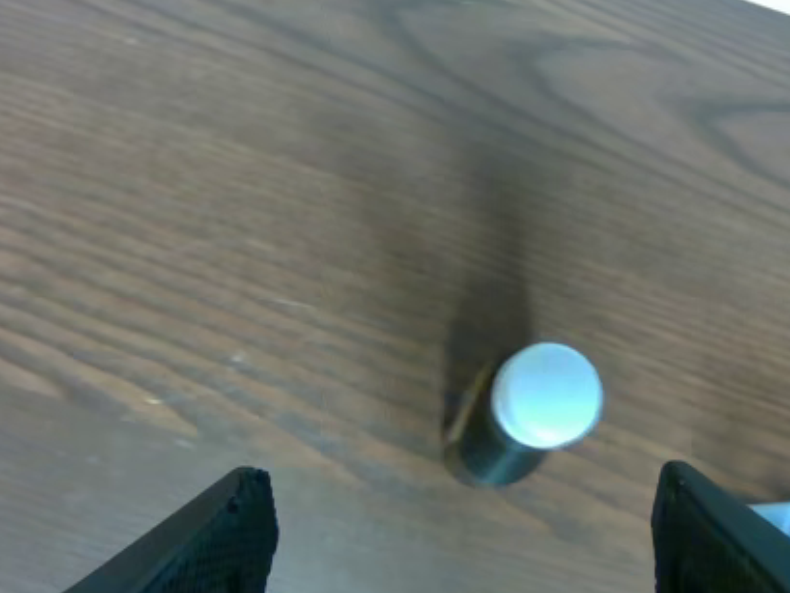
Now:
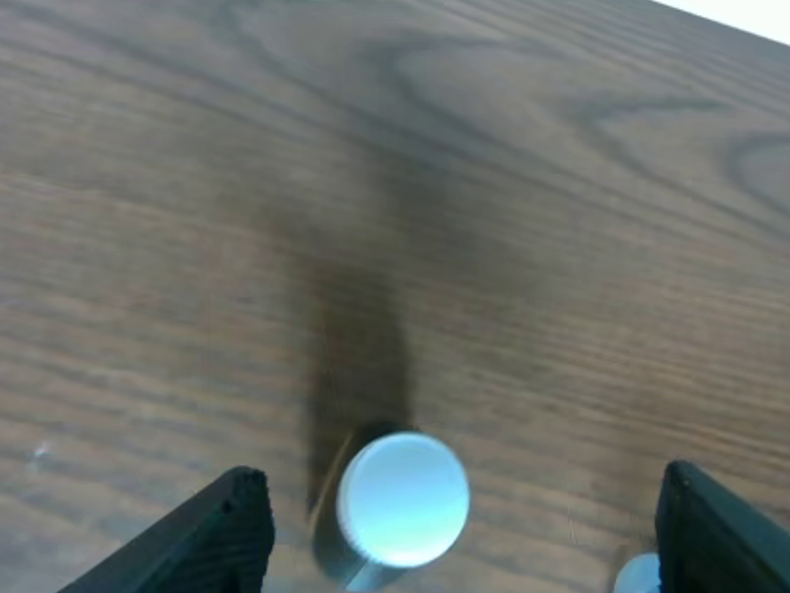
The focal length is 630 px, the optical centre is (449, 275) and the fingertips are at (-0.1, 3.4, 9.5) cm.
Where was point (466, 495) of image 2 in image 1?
[599, 395]
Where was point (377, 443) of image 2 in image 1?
[530, 348]
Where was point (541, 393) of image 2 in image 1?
[647, 356]
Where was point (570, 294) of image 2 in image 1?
[680, 273]
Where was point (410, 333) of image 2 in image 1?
[534, 293]
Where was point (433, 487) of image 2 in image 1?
[573, 384]
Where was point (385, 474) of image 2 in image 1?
[536, 369]
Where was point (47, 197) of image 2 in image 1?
[247, 160]
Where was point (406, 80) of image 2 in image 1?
[542, 76]
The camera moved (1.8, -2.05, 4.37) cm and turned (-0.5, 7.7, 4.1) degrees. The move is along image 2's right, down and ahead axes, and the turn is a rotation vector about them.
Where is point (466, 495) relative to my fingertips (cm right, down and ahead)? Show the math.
Match in image 1: (599, 395)
Lens distortion: small
Corrected for the turn = (599, 395) rotated by (0.5, -7.7, -4.1) degrees = (519, 379)
Disparity in y = 379 − 495 = -116 px
Pixels from centre = 379 − 275 = 104 px
Depth = (focal length × move down − pixels from centre × move ahead) / disparity = (630 × (-2.05) − 104 × 4.37) / (-116) = (-1291.5 − 454.48) / (-116) = -1745.98 / (-116) = 15.1 cm
Right of the camera = (x − centre x) × depth / focal length = (466 − 449) × 15.1 / 630 = 0.4 cm
Down from the camera = (y − centre y) × depth / focal length = (495 − 275) × 15.1 / 630 = 5.3 cm
From the fingertips = (right, down, depth) − fingertips = (0.4, 5.3, 15.1) − (-0.1, 3.4, 9.5) = (0.5, 1.9, 5.6) cm
Between the fingers? no
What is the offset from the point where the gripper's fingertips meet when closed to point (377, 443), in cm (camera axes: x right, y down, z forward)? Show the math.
Match in image 1: (530, 348)
Lens distortion: small
Corrected for the turn = (530, 348) rotated by (0.5, -7.7, -4.1) degrees = (450, 339)
Disparity in y = 339 − 443 = -104 px
Pixels from centre = 339 − 275 = 64 px
Depth = (focal length × move down − pixels from centre × move ahead) / disparity = (630 × (-2.05) − 64 × 4.37) / (-104) = (-1291.5 − 279.68) / (-104) = -1571.18 / (-104) = 15.1 cm
Right of the camera = (x − centre x) × depth / focal length = (377 − 449) × 15.1 / 630 = -1.7 cm
Down from the camera = (y − centre y) × depth / focal length = (443 − 275) × 15.1 / 630 = 4.0 cm
From the fingertips = (right, down, depth) − fingertips = (-1.7, 4.0, 15.1) − (-0.1, 3.4, 9.5) = (-1.6, 0.6, 5.6) cm
Between the fingers? no
